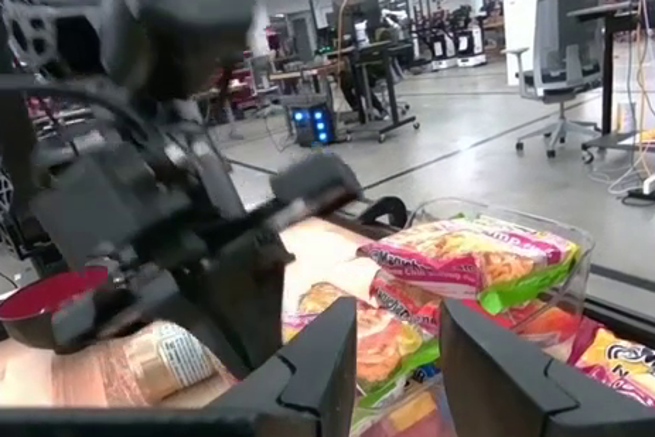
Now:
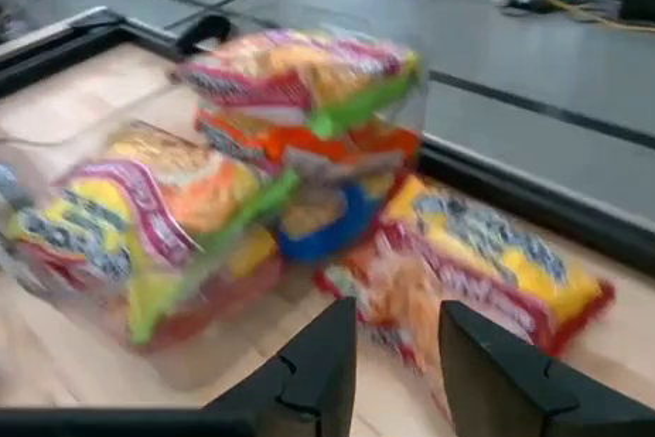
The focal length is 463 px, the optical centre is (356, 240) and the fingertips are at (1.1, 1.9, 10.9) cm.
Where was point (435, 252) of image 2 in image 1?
[643, 392]
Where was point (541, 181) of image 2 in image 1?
out of view
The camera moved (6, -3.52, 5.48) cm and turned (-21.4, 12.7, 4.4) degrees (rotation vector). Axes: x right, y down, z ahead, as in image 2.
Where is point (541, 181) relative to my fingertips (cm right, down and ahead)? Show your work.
Same point in image 1: out of view, so can't triangulate
Estimated depth ≈ 31.9 cm
Right of the camera = (x − centre x) × depth ÷ focal length = (541 − 356) × 31.9 ÷ 463 = 12.7 cm
Down from the camera = (y − centre y) × depth ÷ focal length = (181 − 240) × 31.9 ÷ 463 = -4.1 cm
From the fingertips = (right, down, depth) − fingertips = (12.7, -4.1, 31.9) − (1.1, 1.9, 10.9) = (11.6, -6.0, 21.0) cm
If I closed now, would that point be between the fingertips? no
